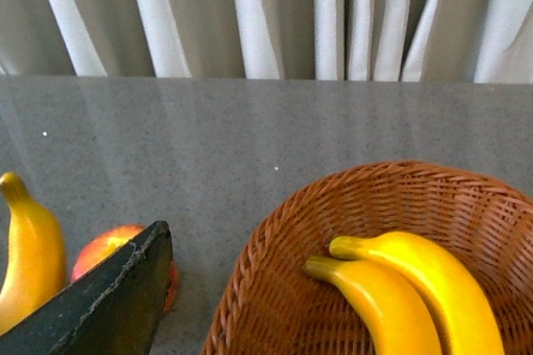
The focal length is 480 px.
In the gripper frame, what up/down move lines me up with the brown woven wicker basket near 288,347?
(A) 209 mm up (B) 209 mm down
B
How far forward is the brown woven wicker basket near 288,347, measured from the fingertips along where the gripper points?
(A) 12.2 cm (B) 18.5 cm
A
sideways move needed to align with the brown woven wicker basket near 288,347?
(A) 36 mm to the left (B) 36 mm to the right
A
